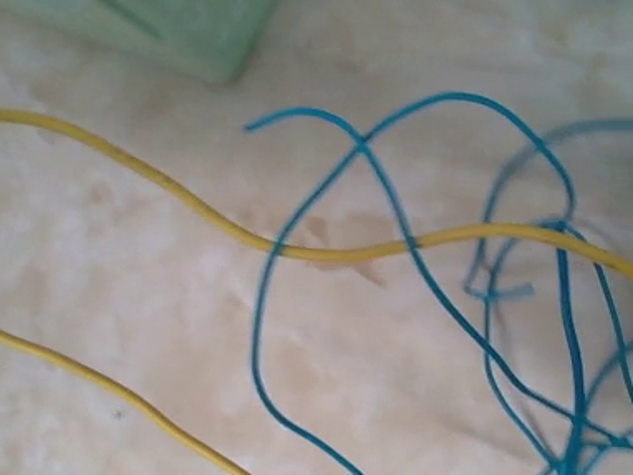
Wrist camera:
Query: Straight-line distance, pixel (48,313) to pixel (517,110)? Use cm. Digits only.
Result: 23.9
Query: Depth of pixel (48,313) from the viewer? Use cm. Digits only.
Result: 33.0
Query: Distance, pixel (486,399) to pixel (193,126)? Use cm. Digits only.
Result: 18.8
Query: Distance of pixel (486,399) from the lens? Use cm. Digits only.
Result: 20.7
